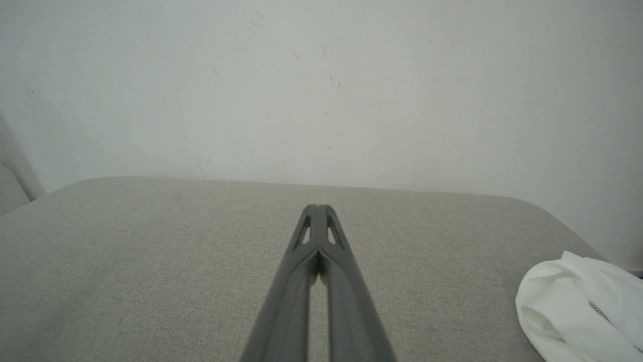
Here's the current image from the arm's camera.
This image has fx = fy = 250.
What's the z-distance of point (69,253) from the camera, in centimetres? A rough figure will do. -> roughly 32 cm
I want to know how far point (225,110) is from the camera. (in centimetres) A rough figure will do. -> roughly 63 cm
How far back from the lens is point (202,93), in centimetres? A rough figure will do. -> roughly 62 cm
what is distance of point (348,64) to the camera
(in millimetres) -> roughly 537 mm
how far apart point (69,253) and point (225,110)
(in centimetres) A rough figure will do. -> roughly 43 cm
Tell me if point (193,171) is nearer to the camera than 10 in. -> no
